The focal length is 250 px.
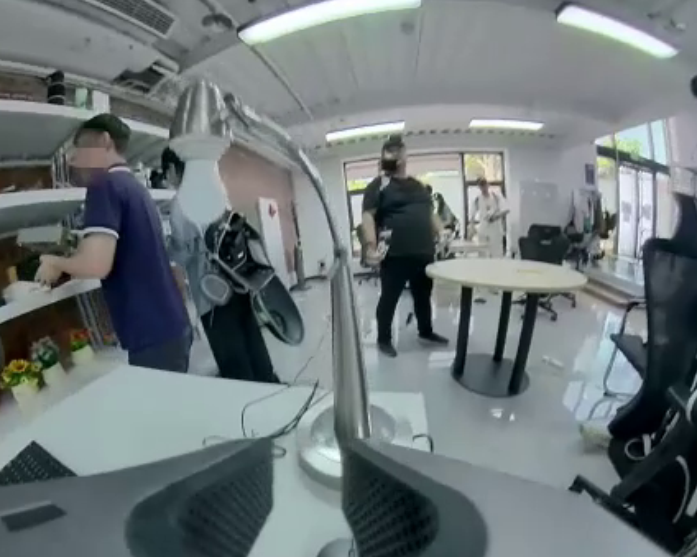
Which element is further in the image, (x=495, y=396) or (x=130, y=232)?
(x=495, y=396)

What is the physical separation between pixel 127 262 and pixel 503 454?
1781 mm

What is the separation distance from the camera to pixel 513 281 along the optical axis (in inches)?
46.62

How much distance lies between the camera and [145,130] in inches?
45.49

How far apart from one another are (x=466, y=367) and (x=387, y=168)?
1.585 metres

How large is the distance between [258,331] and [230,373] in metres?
0.305

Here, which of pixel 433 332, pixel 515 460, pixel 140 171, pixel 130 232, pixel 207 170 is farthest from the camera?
pixel 433 332

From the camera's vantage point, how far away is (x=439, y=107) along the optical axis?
3519 millimetres

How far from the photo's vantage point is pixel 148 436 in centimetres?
28.8

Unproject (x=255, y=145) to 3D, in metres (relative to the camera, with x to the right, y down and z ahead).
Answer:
(-1.409, -2.175, 3.655)

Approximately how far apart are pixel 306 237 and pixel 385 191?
13.026 ft

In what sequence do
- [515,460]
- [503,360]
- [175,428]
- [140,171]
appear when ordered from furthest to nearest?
[503,360]
[140,171]
[515,460]
[175,428]

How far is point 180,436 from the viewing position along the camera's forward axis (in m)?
0.297

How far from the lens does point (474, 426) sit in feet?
3.922

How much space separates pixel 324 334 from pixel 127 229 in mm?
2225

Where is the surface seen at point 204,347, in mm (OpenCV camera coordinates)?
(-1346, 628, 2037)

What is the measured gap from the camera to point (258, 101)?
3031 millimetres

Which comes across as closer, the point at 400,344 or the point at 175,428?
the point at 175,428

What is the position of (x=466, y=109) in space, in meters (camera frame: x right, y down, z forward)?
(1.885, -2.677, 3.546)

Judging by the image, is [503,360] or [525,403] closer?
[525,403]

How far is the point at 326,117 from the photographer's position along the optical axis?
361.0cm

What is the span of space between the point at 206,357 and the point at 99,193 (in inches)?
67.55

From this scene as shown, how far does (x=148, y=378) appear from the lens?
46.8 centimetres
